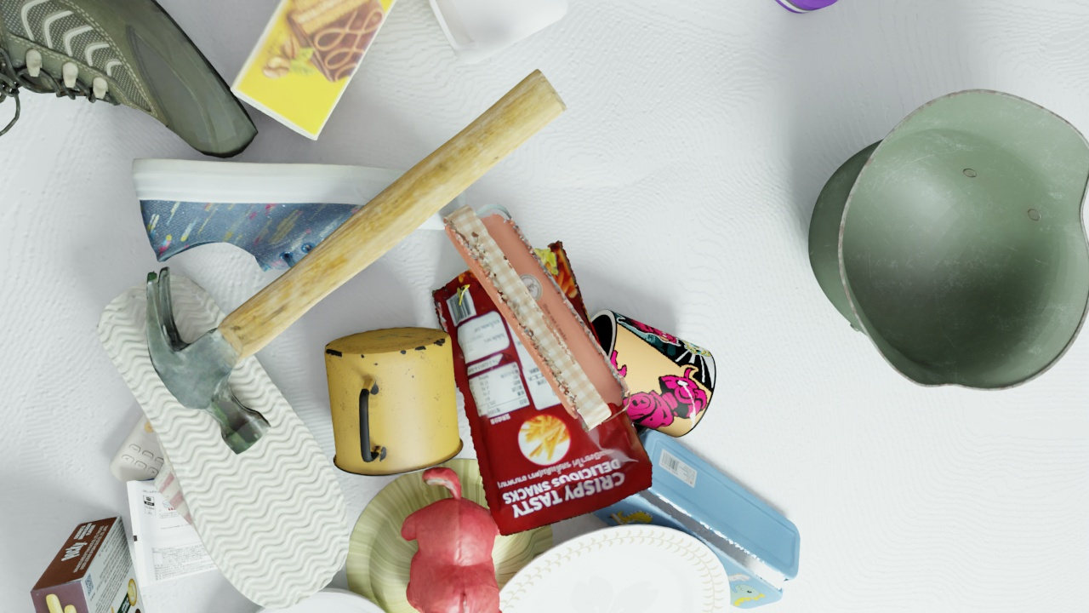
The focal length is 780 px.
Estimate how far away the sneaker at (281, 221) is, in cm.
57.2
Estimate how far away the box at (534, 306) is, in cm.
55.9
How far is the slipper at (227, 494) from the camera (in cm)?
58.6
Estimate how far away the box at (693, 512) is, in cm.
73.9
